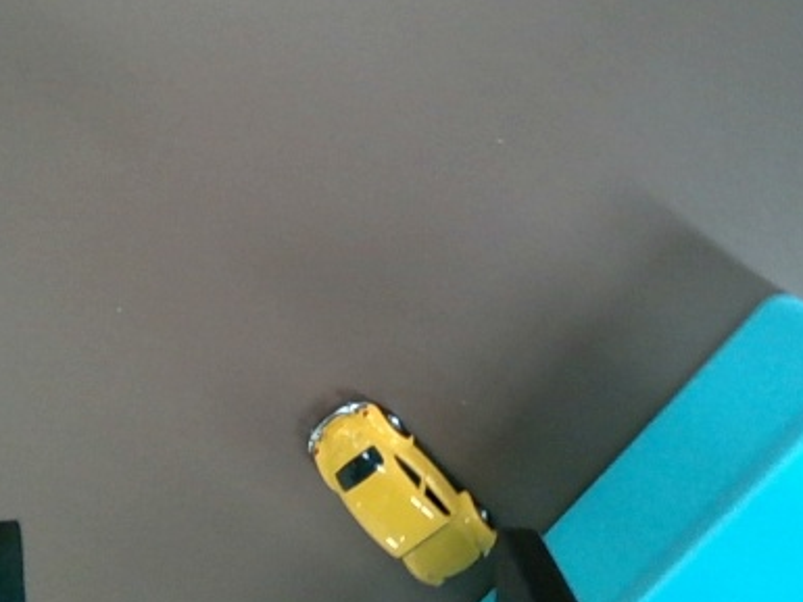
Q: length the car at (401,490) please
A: about 11.0cm
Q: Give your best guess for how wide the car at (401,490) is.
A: about 4.9cm
